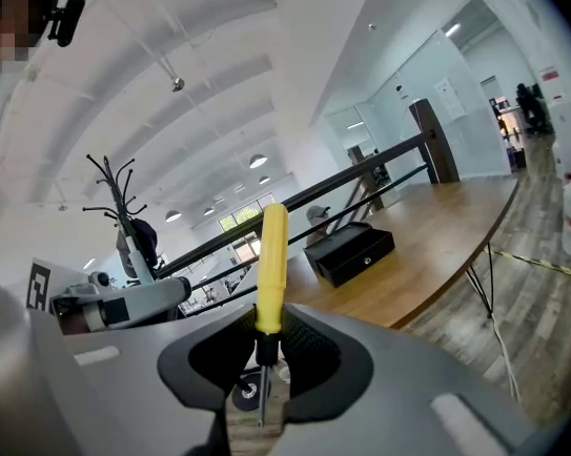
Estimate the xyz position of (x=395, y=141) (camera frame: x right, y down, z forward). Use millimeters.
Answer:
(2672, -2064, 3186)

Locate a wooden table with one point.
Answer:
[432,246]

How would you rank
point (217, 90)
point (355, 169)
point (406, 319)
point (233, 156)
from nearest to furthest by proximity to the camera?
1. point (406, 319)
2. point (355, 169)
3. point (217, 90)
4. point (233, 156)

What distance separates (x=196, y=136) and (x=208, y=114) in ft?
2.339

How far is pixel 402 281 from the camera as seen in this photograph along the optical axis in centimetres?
34.1

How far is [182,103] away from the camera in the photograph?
7.572 ft

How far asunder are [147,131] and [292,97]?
3140 millimetres

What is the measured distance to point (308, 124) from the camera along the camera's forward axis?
9.873 feet

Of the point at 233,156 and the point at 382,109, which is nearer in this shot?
the point at 382,109

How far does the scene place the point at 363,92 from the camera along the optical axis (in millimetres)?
2906

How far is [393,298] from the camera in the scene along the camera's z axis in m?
0.309

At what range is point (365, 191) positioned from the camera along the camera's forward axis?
248.6 cm

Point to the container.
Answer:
(350, 253)

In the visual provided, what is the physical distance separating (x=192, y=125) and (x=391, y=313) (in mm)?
4453

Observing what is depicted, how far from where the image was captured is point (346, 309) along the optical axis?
355 mm

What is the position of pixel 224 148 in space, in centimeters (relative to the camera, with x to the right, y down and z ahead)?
(-183.7, -245.7, 438.6)

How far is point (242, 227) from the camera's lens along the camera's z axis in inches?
36.85

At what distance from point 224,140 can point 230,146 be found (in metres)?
0.355

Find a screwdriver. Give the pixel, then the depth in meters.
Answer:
(270, 268), 0.111 meters

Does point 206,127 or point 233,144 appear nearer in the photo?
point 206,127
